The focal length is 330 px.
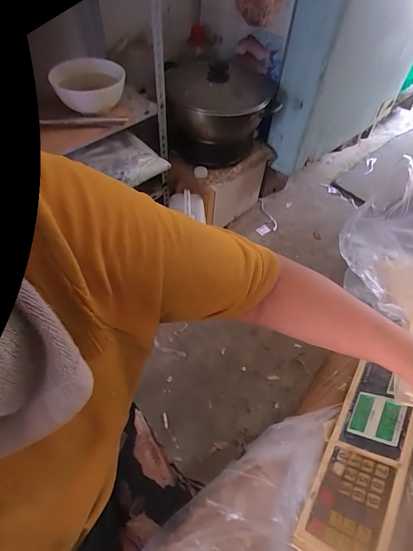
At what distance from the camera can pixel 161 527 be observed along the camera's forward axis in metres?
0.430

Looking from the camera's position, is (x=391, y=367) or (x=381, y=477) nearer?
(x=391, y=367)

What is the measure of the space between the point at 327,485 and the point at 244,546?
125 millimetres

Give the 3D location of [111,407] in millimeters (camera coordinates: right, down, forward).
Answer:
(-85, 117, 296)

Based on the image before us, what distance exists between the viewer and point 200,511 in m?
0.434

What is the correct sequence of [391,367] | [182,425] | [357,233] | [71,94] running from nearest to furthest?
[391,367] → [357,233] → [71,94] → [182,425]

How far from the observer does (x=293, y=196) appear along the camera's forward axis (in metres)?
1.495

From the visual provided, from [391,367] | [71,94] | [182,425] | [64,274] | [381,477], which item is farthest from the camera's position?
[182,425]

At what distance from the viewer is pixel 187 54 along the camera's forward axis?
42.30 inches

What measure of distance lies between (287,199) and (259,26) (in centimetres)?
67.0

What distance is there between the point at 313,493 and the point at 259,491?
0.067 metres

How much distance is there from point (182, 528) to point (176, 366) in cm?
59.0

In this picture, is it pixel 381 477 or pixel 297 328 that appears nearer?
pixel 297 328

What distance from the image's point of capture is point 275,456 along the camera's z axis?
0.456 meters

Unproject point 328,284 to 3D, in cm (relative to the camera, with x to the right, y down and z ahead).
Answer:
(12.2, 0.9, 33.4)

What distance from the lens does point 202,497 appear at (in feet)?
1.453

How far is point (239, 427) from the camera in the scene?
0.921 m

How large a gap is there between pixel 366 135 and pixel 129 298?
2034 mm

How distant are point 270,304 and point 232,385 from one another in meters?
0.720

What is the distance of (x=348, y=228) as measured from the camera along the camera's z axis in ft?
2.094

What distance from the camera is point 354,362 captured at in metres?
0.558

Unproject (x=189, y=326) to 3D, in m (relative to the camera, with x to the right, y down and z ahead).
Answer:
(-0.055, 0.165, 1.079)

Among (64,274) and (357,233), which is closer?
(64,274)
